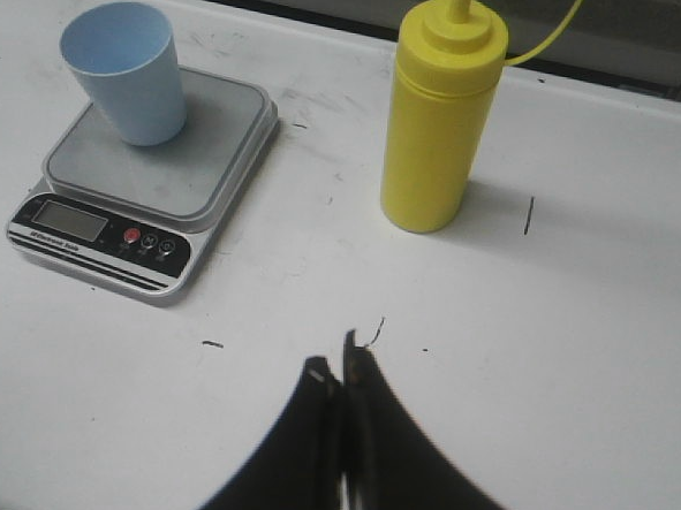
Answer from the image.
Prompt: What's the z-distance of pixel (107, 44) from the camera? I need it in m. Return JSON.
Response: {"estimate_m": 0.405}

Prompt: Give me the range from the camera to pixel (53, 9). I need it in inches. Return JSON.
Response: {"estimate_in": 22.9}

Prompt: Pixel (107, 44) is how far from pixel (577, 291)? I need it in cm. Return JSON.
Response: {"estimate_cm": 38.4}

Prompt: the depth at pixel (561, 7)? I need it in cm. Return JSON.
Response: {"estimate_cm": 47.2}

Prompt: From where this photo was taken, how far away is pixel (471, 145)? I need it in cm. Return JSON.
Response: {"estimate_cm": 35.8}

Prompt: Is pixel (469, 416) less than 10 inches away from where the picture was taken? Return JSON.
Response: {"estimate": false}

